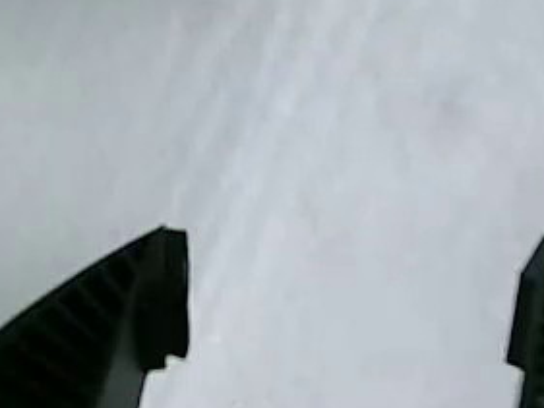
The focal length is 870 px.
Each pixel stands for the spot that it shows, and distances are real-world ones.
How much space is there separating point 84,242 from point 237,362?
0.046 metres

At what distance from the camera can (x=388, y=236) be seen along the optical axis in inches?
8.22

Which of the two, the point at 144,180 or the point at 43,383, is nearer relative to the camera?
the point at 43,383

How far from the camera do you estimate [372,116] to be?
205 mm

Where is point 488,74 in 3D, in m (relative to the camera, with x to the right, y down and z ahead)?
(0.050, -0.030, 0.204)

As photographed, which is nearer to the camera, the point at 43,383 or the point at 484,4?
the point at 43,383

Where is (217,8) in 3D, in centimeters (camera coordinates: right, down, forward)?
(-1.3, -4.6, 20.2)

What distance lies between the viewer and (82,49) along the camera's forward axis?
0.203 meters

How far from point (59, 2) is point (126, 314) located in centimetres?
11.1

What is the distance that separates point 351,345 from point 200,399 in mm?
38

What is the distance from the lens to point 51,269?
20.9 cm

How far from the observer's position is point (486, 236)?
20.9 cm

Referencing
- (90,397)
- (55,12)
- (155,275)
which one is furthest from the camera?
(55,12)

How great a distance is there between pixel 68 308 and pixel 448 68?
120mm

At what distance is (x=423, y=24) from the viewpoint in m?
0.202

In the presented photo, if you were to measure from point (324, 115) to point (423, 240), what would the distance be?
3.8 centimetres

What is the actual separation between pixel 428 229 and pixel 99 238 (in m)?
0.078

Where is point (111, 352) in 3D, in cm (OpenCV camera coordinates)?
(-2.0, 1.8, 10.8)

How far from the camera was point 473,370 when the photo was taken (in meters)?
0.213

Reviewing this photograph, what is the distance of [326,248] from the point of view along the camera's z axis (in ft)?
0.685

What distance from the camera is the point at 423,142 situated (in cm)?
20.6

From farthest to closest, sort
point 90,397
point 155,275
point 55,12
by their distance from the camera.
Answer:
point 55,12 → point 155,275 → point 90,397
